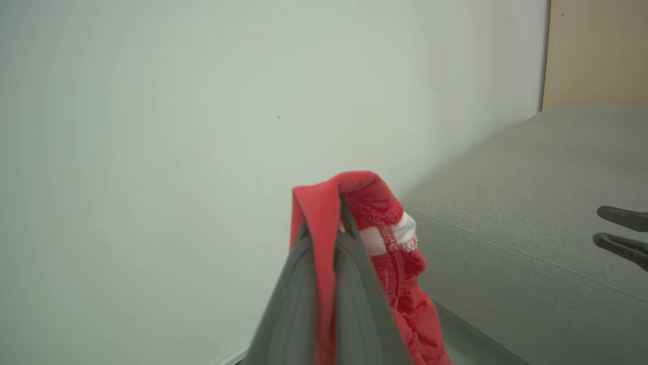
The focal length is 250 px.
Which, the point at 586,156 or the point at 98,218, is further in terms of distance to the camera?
the point at 586,156

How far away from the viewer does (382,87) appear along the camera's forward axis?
2.194 feet

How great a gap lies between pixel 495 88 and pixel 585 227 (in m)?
0.796

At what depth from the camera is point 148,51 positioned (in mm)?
385

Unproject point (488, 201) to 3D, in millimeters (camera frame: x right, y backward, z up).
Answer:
(346, -517, -15)

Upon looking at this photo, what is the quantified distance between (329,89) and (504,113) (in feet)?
3.040

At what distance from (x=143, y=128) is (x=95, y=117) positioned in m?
0.066

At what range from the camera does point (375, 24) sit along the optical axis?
604mm

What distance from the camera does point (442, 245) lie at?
20.86 inches

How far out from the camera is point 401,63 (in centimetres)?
68.3

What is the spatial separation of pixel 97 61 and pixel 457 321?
84.3cm

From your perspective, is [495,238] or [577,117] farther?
[577,117]

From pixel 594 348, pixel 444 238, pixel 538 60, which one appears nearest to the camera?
pixel 594 348

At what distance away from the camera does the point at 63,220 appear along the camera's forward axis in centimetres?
38.2

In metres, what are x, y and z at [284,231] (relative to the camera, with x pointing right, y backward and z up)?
(-0.102, -0.621, -0.094)

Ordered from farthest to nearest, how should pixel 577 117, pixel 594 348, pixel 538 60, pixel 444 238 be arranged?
pixel 538 60 → pixel 577 117 → pixel 444 238 → pixel 594 348

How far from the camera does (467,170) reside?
0.655 metres

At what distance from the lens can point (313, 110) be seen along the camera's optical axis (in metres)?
0.576

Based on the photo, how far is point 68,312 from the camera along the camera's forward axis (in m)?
0.415

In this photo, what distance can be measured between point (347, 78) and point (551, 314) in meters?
0.615

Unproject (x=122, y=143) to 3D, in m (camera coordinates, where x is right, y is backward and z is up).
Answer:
(-0.341, -0.401, 0.086)

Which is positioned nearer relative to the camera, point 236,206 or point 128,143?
point 128,143

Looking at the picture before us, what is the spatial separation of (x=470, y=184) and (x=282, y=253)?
49.3cm
